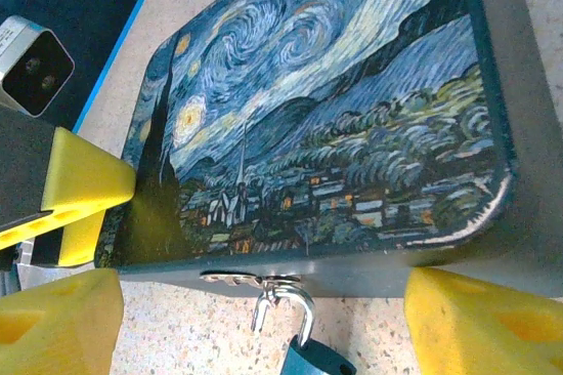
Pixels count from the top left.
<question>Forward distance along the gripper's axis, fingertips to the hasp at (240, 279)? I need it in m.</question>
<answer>I'd say 0.024 m.</answer>
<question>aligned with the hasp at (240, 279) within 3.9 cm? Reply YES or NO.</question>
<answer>YES.</answer>
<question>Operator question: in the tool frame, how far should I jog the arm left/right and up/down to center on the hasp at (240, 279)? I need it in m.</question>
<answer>Move 0.007 m left and 0.022 m down.</answer>
